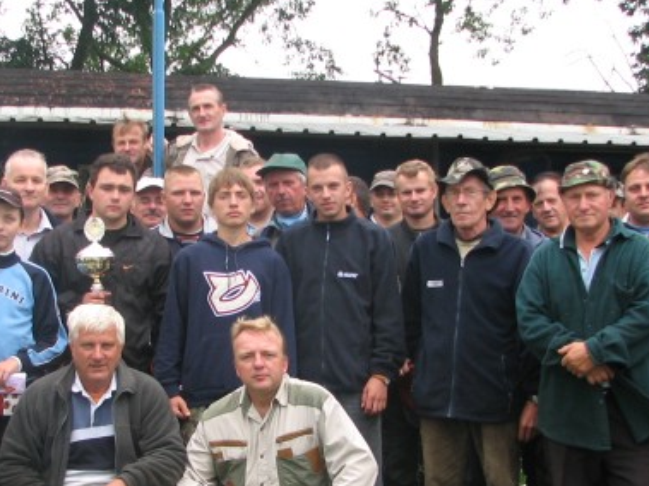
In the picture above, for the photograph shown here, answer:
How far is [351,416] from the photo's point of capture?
17.4ft

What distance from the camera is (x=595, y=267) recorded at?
16.0 feet

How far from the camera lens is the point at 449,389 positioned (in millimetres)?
5247

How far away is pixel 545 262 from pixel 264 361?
1342 mm

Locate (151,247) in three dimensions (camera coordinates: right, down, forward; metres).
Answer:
(-0.84, 0.02, 5.40)

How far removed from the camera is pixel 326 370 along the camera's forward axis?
5237mm

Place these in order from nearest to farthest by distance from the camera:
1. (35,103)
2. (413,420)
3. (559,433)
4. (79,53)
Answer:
1. (559,433)
2. (413,420)
3. (35,103)
4. (79,53)

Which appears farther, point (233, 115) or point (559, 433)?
point (233, 115)

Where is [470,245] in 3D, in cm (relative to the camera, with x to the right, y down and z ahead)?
(69, 2, 536)

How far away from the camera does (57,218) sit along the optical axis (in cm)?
663

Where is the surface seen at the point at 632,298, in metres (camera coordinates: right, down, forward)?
(1.28, 0.24, 4.74)

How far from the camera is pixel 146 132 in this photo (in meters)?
7.16

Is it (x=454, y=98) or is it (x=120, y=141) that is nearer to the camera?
(x=120, y=141)

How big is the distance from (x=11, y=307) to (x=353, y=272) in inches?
62.9

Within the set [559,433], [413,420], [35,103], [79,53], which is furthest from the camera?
[79,53]

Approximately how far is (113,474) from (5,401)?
61 centimetres

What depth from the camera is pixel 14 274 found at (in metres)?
5.03

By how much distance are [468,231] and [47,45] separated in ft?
63.3

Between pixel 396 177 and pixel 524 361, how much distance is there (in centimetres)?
166

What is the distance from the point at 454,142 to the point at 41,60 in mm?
14210

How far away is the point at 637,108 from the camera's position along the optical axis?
38.4 ft

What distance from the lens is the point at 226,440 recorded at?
480cm

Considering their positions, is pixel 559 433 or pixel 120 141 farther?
pixel 120 141
